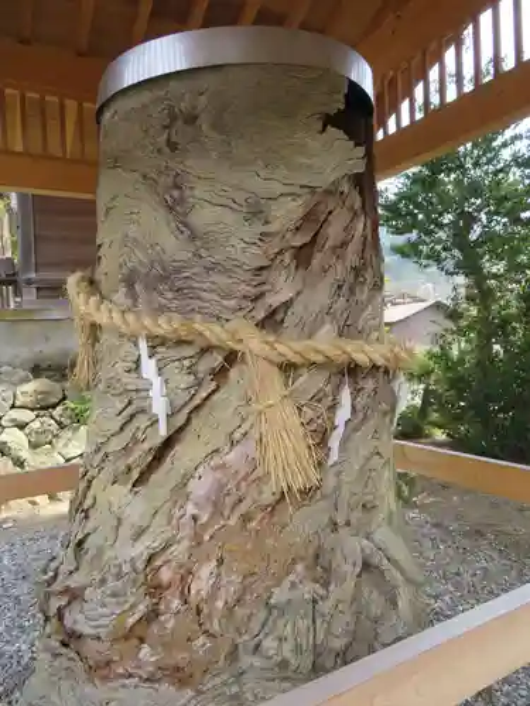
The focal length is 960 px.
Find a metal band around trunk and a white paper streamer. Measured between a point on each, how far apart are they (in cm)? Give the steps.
Metal band around trunk: pixel (231, 55), depth ~ 331.7 cm
White paper streamer: pixel (339, 422), depth ~ 341.2 cm
Gap across the image ~ 133.8 cm
Depth gap = 341.2 - 331.7 = 9.5 cm
Distance = sqrt(gap across the image**2 + depth gap**2) = sqrt(133.8**2 + 9.5**2) = 134.1 cm
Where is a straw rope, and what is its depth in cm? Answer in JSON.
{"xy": [262, 369], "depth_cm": 326.3}
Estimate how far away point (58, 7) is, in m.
4.159
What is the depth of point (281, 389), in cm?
328.8
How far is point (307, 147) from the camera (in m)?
3.372
